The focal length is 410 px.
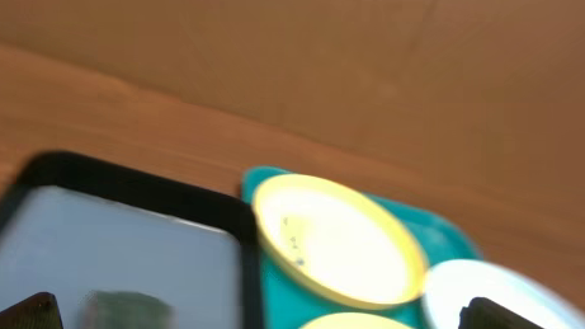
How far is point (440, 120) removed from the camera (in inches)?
26.89

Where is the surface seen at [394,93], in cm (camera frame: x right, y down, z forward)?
(15.4, -10.9, 64.6)

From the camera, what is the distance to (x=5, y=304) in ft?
0.759

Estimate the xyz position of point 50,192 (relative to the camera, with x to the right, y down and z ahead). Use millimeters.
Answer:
(-195, 22, 316)

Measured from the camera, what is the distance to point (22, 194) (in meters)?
0.290

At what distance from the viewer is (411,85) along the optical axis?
0.645 meters

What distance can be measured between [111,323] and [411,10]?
21.38 inches

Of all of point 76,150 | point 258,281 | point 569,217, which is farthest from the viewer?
point 569,217

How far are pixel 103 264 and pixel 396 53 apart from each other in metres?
0.496

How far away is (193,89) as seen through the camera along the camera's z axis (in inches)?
23.26

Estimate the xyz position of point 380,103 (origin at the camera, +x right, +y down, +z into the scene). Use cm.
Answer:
(13.4, -9.4, 65.1)

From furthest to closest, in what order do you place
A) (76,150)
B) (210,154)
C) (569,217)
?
(569,217)
(210,154)
(76,150)

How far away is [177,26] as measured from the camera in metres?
0.545

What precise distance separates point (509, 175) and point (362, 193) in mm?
372

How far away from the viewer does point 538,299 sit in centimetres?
44.7

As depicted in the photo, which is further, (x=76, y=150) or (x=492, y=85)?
(x=492, y=85)

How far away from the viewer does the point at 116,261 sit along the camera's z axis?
29.1cm

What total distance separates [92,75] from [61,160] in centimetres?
26.4

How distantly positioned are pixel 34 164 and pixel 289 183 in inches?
10.15

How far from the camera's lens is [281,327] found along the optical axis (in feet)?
1.017

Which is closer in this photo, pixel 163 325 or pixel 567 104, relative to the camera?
pixel 163 325

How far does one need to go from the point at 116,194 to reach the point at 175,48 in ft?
0.946
